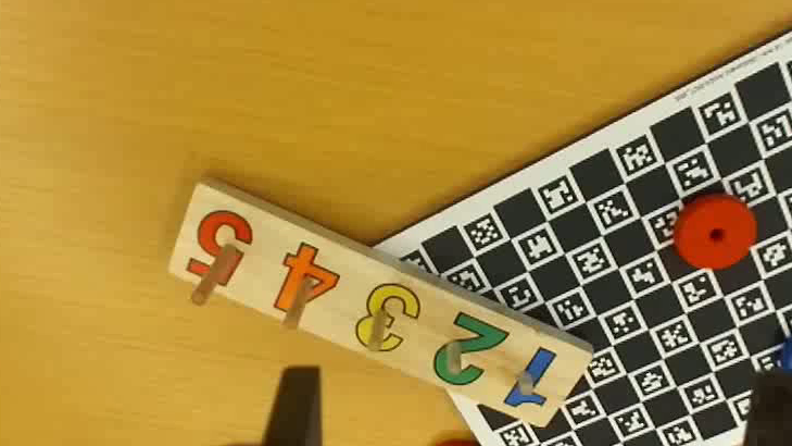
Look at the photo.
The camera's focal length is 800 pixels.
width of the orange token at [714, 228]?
0.039m

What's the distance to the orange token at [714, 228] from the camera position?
0.378m

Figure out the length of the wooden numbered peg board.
0.214m

